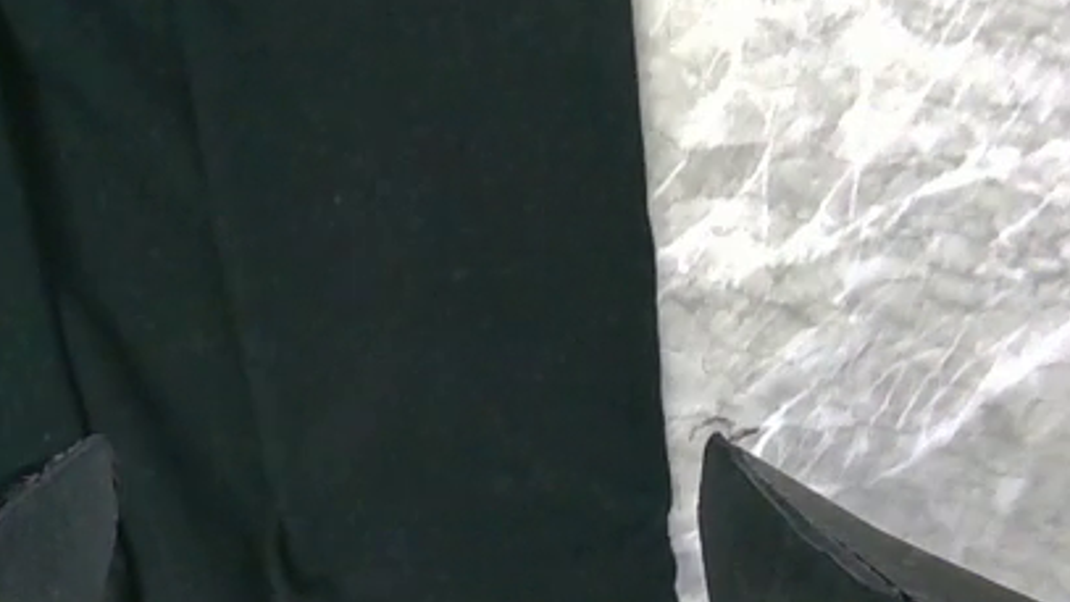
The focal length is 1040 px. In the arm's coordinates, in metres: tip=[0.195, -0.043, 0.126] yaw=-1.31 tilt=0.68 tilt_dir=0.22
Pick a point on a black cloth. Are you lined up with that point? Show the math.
Black cloth: at (135, 77)
Where the gripper would land if it went straight down: (408, 322)
Error right in the image: about -0.065 m
Error up in the image: about 0.060 m
Image right, in the arm's axes = (cos(yaw), sin(yaw)) = (cos(-1.31), sin(-1.31)) = (0.258, -0.966)
Image up, in the arm's axes = (-sin(yaw), cos(yaw)) = (0.966, 0.258)
Move = error right * image right + error up * image up = -0.065 * (0.258, -0.966) + 0.060 * (0.966, 0.258) = (0.041, 0.078) m
Goal = tip + move = (0.195, -0.043) + (0.041, 0.078) = (0.236, 0.035) m
Distance to move = sqrt(0.041^2 + 0.078^2) = 0.088 m
Lined up (within 0.02 m)? 0.088 >= 0.02, so no
